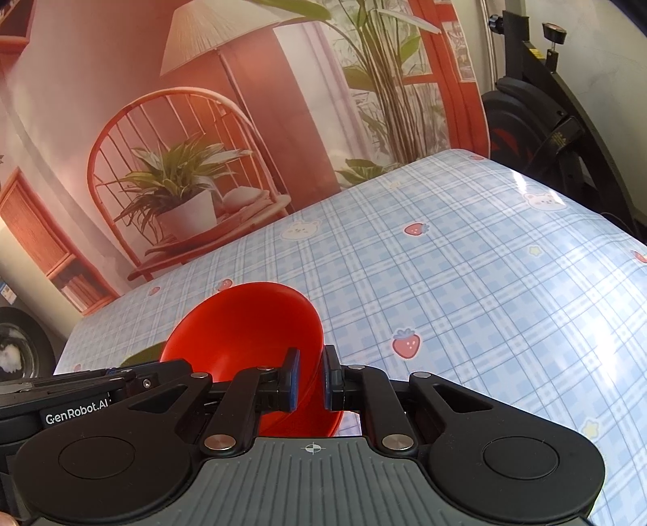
How much distance lies between the point at (415, 133) and the point at (193, 216), point to point? Give it in centimetres. 53.9
Need depth of the point at (87, 319) from the camera. Give it in centimetres. 56.7
Of the point at (219, 46) and the blue plaid bear-and-strawberry cloth at pixel (465, 283), which has the smaller depth? blue plaid bear-and-strawberry cloth at pixel (465, 283)
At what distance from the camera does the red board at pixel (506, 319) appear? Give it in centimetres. Not in view.
